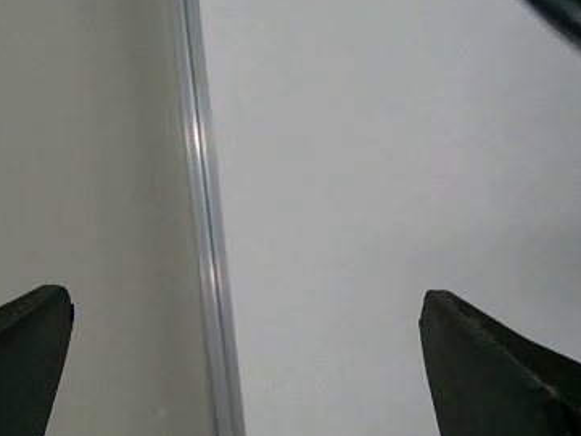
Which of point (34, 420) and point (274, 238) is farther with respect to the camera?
point (274, 238)

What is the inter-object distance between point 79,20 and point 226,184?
0.656ft

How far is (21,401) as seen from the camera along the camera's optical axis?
0.120m

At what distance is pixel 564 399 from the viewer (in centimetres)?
8.2

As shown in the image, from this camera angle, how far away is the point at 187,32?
0.588 m

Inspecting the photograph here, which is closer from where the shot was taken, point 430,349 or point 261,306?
point 430,349

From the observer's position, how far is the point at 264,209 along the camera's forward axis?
0.502 meters

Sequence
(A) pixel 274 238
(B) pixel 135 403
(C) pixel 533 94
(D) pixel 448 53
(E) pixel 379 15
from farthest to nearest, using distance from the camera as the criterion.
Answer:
(B) pixel 135 403 > (A) pixel 274 238 > (E) pixel 379 15 > (D) pixel 448 53 > (C) pixel 533 94

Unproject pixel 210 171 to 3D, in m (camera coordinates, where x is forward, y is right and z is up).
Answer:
(0.575, -0.074, 0.042)

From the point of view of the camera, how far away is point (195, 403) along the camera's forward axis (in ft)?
1.987

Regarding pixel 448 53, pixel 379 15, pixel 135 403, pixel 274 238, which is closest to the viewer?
pixel 448 53

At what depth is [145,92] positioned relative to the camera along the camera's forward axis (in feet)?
1.984

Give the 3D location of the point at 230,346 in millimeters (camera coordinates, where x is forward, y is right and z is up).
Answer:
(558, -53, -114)

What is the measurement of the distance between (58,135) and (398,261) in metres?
0.301

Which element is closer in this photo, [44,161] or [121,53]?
[44,161]

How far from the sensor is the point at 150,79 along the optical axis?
0.609 m

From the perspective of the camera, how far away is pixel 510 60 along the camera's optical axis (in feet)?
1.235

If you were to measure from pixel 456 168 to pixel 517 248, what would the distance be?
62mm

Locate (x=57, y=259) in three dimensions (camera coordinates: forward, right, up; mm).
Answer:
(510, -192, -34)

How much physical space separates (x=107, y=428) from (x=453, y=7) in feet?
1.388

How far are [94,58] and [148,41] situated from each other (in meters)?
0.070

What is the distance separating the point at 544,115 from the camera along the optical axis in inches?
14.38
